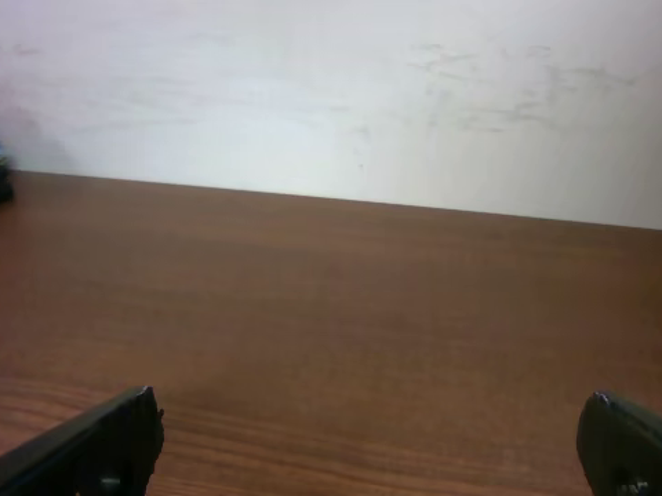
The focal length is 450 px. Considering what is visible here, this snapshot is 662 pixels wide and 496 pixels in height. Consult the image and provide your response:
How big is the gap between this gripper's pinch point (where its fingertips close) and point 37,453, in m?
0.06

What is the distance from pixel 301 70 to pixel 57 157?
1.342 feet

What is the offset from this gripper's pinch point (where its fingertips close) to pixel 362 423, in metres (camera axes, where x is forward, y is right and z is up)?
(0.202, 0.013, -0.082)

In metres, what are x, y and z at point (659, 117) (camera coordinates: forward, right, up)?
(0.495, 0.391, 0.155)

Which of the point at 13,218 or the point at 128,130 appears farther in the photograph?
the point at 128,130

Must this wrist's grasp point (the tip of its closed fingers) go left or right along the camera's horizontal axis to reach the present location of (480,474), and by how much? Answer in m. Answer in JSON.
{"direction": "right", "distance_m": 0.081}

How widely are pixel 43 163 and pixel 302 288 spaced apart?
0.52 metres

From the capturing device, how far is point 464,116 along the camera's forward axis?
544 mm

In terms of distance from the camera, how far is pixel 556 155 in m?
0.54

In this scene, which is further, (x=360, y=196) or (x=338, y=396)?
(x=360, y=196)

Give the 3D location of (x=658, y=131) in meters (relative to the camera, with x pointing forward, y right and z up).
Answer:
(0.502, 0.395, 0.141)

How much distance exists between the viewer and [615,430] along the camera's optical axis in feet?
0.26

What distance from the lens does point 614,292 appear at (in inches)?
16.89

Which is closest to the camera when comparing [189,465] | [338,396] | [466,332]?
[189,465]

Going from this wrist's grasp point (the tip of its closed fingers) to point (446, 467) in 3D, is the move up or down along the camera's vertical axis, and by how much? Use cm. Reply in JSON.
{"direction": "down", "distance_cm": 9.8}

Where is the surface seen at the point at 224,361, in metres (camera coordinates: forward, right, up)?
(0.350, -0.081, -0.087)

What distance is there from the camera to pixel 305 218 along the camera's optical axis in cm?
57.5

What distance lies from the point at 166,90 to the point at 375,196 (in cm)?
31.6

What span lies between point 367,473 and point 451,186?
1.364 feet

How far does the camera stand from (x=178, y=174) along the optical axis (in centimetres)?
67.5

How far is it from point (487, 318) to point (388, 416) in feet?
0.48

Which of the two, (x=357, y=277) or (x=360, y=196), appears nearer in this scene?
(x=357, y=277)

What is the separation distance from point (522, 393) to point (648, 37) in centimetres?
42.5

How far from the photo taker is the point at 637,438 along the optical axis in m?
0.07

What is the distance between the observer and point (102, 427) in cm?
7.8

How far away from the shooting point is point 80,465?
0.07 metres

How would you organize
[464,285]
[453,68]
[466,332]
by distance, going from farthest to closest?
[453,68]
[464,285]
[466,332]
